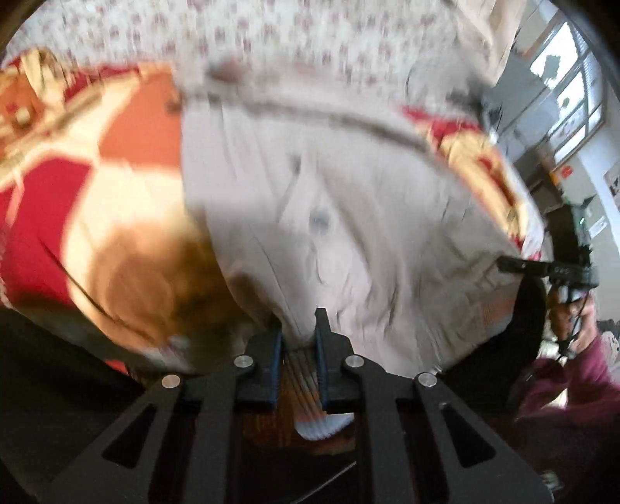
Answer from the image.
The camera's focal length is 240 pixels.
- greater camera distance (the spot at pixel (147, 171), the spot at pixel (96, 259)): The spot at pixel (147, 171)
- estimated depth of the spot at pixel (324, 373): 74 millimeters
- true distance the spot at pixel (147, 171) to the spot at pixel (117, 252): 94 millimeters
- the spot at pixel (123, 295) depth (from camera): 162 millimeters
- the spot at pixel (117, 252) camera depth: 167 millimeters
